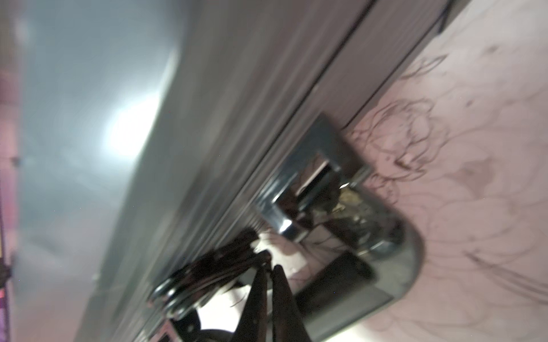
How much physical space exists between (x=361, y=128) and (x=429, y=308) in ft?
0.25

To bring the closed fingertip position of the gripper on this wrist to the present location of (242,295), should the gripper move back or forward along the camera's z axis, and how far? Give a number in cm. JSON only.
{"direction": "forward", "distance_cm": 4.5}

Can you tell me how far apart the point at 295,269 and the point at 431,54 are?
11.8 centimetres

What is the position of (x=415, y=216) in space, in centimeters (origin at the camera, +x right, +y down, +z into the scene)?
(6.3, 1.9, 8.2)

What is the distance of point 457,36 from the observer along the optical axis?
7.3 centimetres

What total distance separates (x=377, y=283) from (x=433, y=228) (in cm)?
3.2

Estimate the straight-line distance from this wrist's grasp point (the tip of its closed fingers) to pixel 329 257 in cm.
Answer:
3.4

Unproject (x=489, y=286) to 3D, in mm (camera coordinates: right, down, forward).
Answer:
(81, 40, 70)

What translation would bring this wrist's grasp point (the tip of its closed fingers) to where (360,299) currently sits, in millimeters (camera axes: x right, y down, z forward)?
(36, -2, -19)

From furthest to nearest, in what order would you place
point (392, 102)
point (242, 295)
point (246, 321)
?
1. point (242, 295)
2. point (392, 102)
3. point (246, 321)

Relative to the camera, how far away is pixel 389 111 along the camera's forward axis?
0.09 metres

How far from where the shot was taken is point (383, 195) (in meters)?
0.09

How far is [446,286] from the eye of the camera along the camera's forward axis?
0.08 m

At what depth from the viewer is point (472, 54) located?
71 millimetres

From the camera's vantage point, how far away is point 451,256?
0.248 feet

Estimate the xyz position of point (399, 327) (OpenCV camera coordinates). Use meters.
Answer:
(0.059, 0.067, 0.086)

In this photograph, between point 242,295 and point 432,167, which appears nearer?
point 432,167

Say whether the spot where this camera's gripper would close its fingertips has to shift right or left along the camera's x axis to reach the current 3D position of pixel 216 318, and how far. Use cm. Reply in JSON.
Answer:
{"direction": "left", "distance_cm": 4.4}

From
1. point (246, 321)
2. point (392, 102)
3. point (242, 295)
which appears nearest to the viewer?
point (246, 321)

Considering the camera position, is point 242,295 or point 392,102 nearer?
point 392,102

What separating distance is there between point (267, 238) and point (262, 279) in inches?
1.73

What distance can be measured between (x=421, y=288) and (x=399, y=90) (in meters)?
0.08

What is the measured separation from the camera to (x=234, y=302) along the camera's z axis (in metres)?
0.14

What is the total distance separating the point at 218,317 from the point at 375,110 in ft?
0.58

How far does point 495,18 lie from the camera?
2.67 inches

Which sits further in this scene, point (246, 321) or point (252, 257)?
point (252, 257)

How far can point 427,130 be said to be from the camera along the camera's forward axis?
0.259ft
